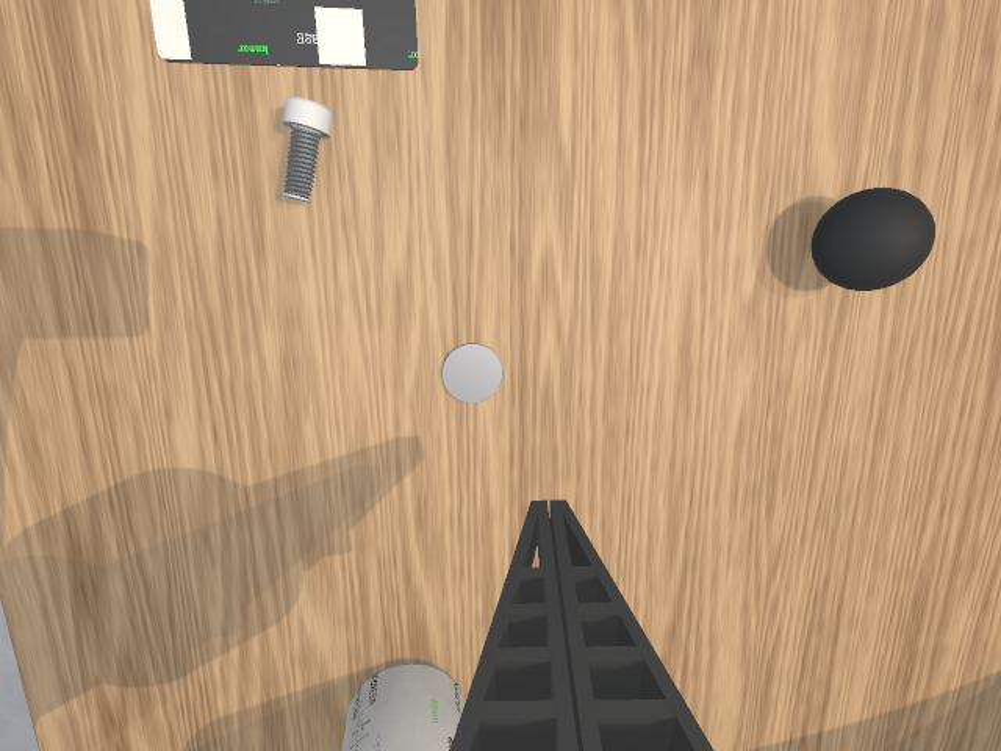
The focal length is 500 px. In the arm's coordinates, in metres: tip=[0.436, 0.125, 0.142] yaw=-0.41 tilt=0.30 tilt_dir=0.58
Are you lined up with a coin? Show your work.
Coin: pixel (471, 373)
Spot straight below the gripper: (504, 428)
Gap right in the image ≈ -0.013 m
Gap up in the image ≈ 0.026 m
Image right, in the arm's axes = (cos(yaw), sin(yaw)) = (cos(-0.41), sin(-0.41)) = (0.917, -0.399)
Image up, in the arm's axes = (-sin(yaw), cos(yaw)) = (0.399, 0.917)
Move = gap right × image right + gap up × image up = -0.013 × (0.917, -0.399) + 0.026 × (0.399, 0.917) = (-0.002, 0.029) m
New position = tip + move = (0.436, 0.125) + (-0.002, 0.029) = (0.434, 0.154) m
Length of the move = √((-0.002)² + 0.029²) = 0.029 m
Lined up (within 0.02 m)? 0.029 ≥ 0.02, so no
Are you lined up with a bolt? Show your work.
Bolt: pixel (304, 144)
Spot straight below the gripper: (504, 428)
Gap right in the image ≈ -0.068 m
Gap up in the image ≈ 0.110 m
Image right, in the arm's axes = (cos(yaw), sin(yaw)) = (cos(-0.41), sin(-0.41)) = (0.917, -0.399)
Image up, in the arm's axes = (-sin(yaw), cos(yaw)) = (0.399, 0.917)
Move = gap right × image right + gap up × image up = -0.068 × (0.917, -0.399) + 0.110 × (0.399, 0.917) = (-0.018, 0.128) m
New position = tip + move = (0.436, 0.125) + (-0.018, 0.128) = (0.418, 0.253) m
Length of the move = √((-0.018)² + 0.128²) = 0.129 m
Lined up (within 0.02 m)? 0.129 ≥ 0.02, so no
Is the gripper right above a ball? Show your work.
Ball: pixel (873, 238)
Spot straight below the gripper: (504, 428)
Gap right in the image ≈ 0.133 m
Gap up in the image ≈ 0.075 m
Image right, in the arm's axes = (cos(yaw), sin(yaw)) = (cos(-0.41), sin(-0.41)) = (0.917, -0.399)
Image up, in the arm's axes = (-sin(yaw), cos(yaw)) = (0.399, 0.917)
Move = gap right × image right + gap up × image up = 0.133 × (0.917, -0.399) + 0.075 × (0.399, 0.917) = (0.152, 0.016) m
New position = tip + move = (0.436, 0.125) + (0.152, 0.016) = (0.588, 0.141) m
Length of the move = √(0.152² + 0.016²) = 0.153 m
Lined up (within 0.02 m)? 0.153 ≥ 0.02, so no
